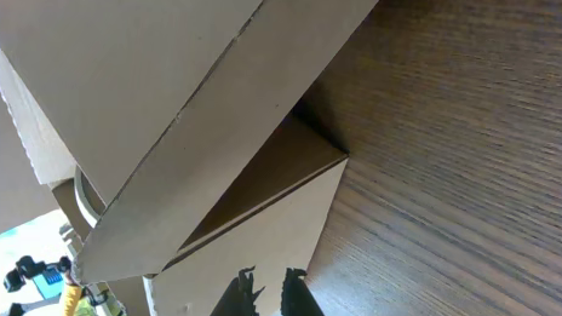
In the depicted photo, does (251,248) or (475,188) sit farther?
(251,248)

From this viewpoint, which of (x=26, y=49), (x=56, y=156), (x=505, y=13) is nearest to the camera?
(x=505, y=13)

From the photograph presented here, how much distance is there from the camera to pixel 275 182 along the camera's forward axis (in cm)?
15.9

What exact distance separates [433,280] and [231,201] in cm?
9.6

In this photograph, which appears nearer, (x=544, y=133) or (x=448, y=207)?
(x=544, y=133)

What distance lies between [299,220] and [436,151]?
70 mm

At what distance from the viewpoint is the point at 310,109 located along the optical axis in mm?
187

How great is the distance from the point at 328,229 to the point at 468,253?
0.08 m

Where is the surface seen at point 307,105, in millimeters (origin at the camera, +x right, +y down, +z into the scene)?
(12, -25, 188)

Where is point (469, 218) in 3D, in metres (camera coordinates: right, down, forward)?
(0.069, 0.022, 0.146)

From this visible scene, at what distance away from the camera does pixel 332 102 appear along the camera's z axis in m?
0.17

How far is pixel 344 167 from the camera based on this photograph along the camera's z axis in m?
0.18

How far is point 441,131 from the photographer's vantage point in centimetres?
14.0

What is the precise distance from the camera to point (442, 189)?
0.491 ft

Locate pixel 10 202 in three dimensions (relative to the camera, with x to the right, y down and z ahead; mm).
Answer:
(-619, 103, 874)

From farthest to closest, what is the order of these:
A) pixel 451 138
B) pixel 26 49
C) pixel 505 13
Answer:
pixel 26 49 > pixel 451 138 > pixel 505 13

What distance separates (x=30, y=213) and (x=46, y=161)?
31.37 inches

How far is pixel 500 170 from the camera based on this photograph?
0.13m

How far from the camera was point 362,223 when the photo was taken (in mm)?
193

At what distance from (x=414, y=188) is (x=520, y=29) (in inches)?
2.78

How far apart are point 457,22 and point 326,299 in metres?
0.19

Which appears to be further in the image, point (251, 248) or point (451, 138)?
point (251, 248)

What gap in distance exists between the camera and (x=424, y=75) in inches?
5.33
